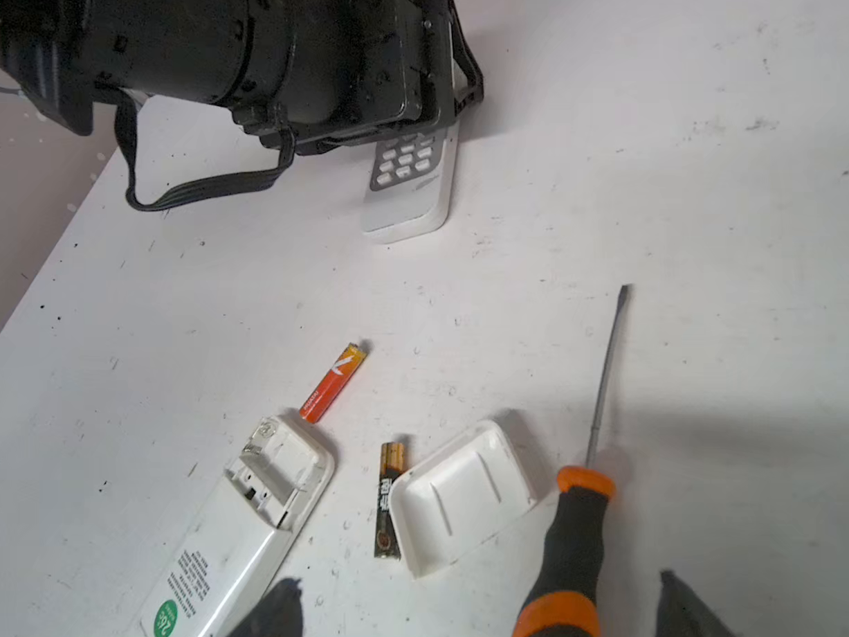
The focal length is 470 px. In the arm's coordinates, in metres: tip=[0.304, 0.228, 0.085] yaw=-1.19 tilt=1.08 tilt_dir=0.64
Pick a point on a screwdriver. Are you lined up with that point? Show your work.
Screwdriver: pixel (559, 617)
Where the gripper would land if lowered straight down: (554, 612)
Gap right in the image: about 0.001 m
Gap up in the image: about 0.000 m
Image right, in the arm's axes = (cos(yaw), sin(yaw)) = (cos(-1.19), sin(-1.19)) = (0.372, -0.928)
Image up, in the arm's axes = (-sin(yaw), cos(yaw)) = (0.928, 0.372)
Move = gap right * image right + gap up * image up = 0.001 * (0.372, -0.928) + 0.000 * (0.928, 0.372) = (0.000, -0.001) m
Goal = tip + move = (0.304, 0.228) + (0.000, -0.001) = (0.304, 0.227) m
Length of the move = sqrt(0.000^2 + (-0.001)^2) = 0.001 m
Lined up (within 0.02 m)? 0.001 < 0.02, so yes
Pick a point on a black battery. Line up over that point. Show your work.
Black battery: pixel (387, 501)
Where the gripper would land if lowered straight down: (554, 612)
Gap right in the image: about -0.071 m
Gap up in the image: about 0.039 m
Image right, in the arm's axes = (cos(yaw), sin(yaw)) = (cos(-1.19), sin(-1.19)) = (0.372, -0.928)
Image up, in the arm's axes = (-sin(yaw), cos(yaw)) = (0.928, 0.372)
Move = gap right * image right + gap up * image up = -0.071 * (0.372, -0.928) + 0.039 * (0.928, 0.372) = (0.010, 0.080) m
Goal = tip + move = (0.304, 0.228) + (0.010, 0.080) = (0.314, 0.308) m
Length of the move = sqrt(0.010^2 + 0.080^2) = 0.081 m
Lined up to begin with (within 0.02 m)? 0.081 >= 0.02, so no
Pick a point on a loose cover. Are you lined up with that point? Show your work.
Loose cover: pixel (462, 494)
Where the gripper would land if lowered straight down: (554, 612)
Gap right in the image: about -0.040 m
Gap up in the image: about 0.040 m
Image right, in the arm's axes = (cos(yaw), sin(yaw)) = (cos(-1.19), sin(-1.19)) = (0.372, -0.928)
Image up, in the arm's axes = (-sin(yaw), cos(yaw)) = (0.928, 0.372)
Move = gap right * image right + gap up * image up = -0.040 * (0.372, -0.928) + 0.040 * (0.928, 0.372) = (0.022, 0.052) m
Goal = tip + move = (0.304, 0.228) + (0.022, 0.052) = (0.326, 0.280) m
Length of the move = sqrt(0.022^2 + 0.052^2) = 0.056 m
Lined up (within 0.02 m)? 0.056 >= 0.02, so no
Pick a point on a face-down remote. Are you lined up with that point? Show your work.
Face-down remote: pixel (242, 544)
Where the gripper would land if lowered straight down: (554, 612)
Gap right in the image: about -0.140 m
Gap up in the image: about 0.028 m
Image right, in the arm's axes = (cos(yaw), sin(yaw)) = (cos(-1.19), sin(-1.19)) = (0.372, -0.928)
Image up, in the arm's axes = (-sin(yaw), cos(yaw)) = (0.928, 0.372)
Move = gap right * image right + gap up * image up = -0.140 * (0.372, -0.928) + 0.028 * (0.928, 0.372) = (-0.026, 0.140) m
Goal = tip + move = (0.304, 0.228) + (-0.026, 0.140) = (0.278, 0.368) m
Length of the move = sqrt((-0.026)^2 + 0.140^2) = 0.142 m
Lined up (within 0.02 m)? 0.142 >= 0.02, so no
